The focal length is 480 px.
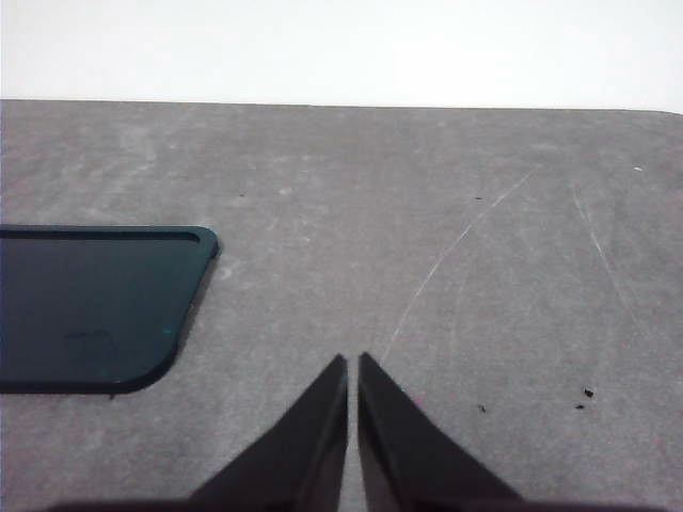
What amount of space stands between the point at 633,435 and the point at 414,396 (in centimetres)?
11.0

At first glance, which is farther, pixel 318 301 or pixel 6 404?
pixel 318 301

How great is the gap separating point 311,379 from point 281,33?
20.17 inches

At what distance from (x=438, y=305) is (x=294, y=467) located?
0.258 meters

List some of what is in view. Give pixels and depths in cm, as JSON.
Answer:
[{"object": "dark tray", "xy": [97, 304], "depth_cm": 31.2}]

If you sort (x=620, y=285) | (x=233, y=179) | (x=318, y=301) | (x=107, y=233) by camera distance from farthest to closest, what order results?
(x=233, y=179) > (x=107, y=233) > (x=620, y=285) > (x=318, y=301)

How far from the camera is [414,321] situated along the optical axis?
0.310 meters

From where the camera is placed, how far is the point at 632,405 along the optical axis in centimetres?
25.8

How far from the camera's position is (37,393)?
0.255m

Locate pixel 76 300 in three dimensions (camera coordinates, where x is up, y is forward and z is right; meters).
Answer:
(-0.030, 0.314, -0.178)

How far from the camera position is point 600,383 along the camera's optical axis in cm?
27.0

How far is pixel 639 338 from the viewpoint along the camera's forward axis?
302 mm

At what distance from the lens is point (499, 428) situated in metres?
0.244

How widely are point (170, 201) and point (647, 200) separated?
1.465ft

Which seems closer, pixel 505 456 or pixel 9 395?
pixel 505 456

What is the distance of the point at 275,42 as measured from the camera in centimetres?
63.4

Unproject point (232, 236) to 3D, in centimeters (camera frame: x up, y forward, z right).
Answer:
(1.5, 38.9, -9.5)

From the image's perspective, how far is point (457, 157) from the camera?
0.540 m
